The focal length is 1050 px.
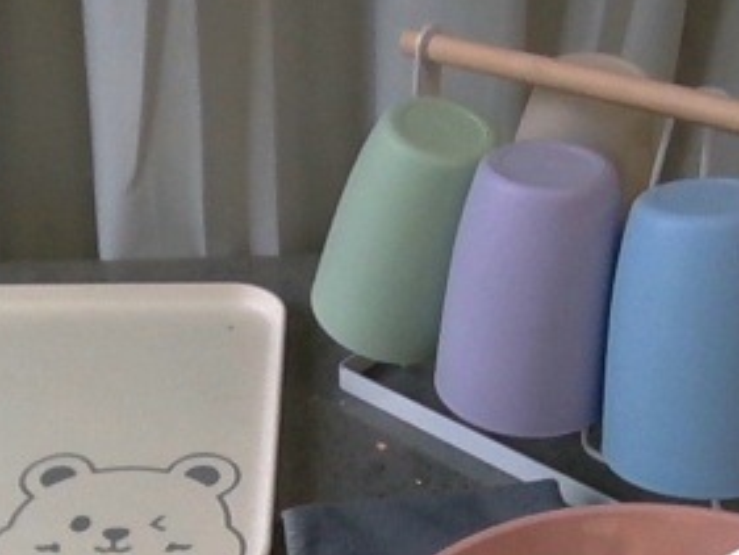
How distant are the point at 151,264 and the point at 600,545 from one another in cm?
44.7

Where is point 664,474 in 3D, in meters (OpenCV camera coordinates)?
(0.112, 0.075, 0.398)

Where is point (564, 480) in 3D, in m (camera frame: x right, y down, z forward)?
(0.085, 0.089, 0.460)

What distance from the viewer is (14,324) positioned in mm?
617

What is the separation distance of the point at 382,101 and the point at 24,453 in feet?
1.02

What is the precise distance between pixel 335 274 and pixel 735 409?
7.52 inches

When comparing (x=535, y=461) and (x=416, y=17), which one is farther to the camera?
(x=416, y=17)

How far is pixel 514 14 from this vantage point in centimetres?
61.5

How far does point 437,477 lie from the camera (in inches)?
19.40

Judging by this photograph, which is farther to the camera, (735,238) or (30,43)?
(30,43)

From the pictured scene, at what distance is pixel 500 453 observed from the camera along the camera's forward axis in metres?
0.49

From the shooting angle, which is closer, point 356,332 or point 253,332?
point 356,332

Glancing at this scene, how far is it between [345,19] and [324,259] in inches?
8.34

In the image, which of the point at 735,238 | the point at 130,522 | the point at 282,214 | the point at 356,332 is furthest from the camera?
the point at 282,214

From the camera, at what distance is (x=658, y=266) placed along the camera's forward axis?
1.252 ft

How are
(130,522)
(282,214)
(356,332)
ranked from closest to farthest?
(130,522) < (356,332) < (282,214)

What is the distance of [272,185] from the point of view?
0.68 meters

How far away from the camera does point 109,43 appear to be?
2.006 ft

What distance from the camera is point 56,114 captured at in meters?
0.67

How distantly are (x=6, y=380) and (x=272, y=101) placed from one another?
231 millimetres

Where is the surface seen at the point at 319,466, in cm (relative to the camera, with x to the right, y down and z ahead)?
(-2.4, 9.1, 49.7)

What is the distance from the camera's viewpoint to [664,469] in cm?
39.8

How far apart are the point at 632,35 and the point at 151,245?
0.32m
